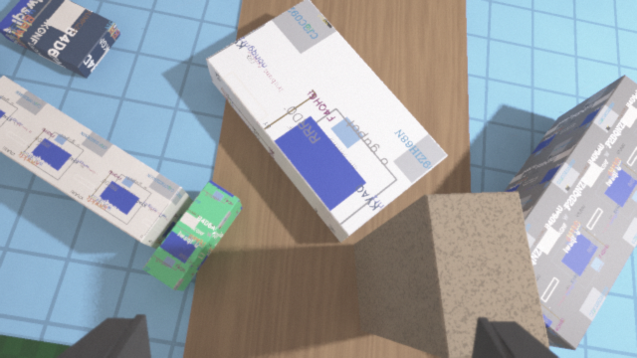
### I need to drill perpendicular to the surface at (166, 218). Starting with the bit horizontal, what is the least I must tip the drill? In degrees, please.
0°

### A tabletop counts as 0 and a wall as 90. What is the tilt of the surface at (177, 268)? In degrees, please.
0°

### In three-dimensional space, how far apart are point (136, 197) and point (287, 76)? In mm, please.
137 millimeters

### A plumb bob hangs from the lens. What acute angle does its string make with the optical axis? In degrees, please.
18°

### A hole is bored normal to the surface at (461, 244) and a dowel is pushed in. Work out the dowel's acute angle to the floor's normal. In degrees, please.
0°

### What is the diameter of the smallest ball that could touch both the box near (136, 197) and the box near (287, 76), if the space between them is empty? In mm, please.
69 millimeters

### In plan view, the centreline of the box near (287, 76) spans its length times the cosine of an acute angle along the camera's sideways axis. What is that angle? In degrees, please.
51°

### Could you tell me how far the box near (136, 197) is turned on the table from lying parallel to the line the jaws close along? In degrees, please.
31°

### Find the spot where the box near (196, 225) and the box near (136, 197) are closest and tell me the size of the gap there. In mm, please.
7 millimeters

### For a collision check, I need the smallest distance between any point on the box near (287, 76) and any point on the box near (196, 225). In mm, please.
43 millimeters

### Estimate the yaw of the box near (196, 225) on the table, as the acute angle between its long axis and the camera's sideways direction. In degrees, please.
58°

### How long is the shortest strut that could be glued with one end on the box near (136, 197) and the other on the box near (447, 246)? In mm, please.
125 millimeters

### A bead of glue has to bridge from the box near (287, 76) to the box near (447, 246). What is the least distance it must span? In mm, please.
7 millimeters

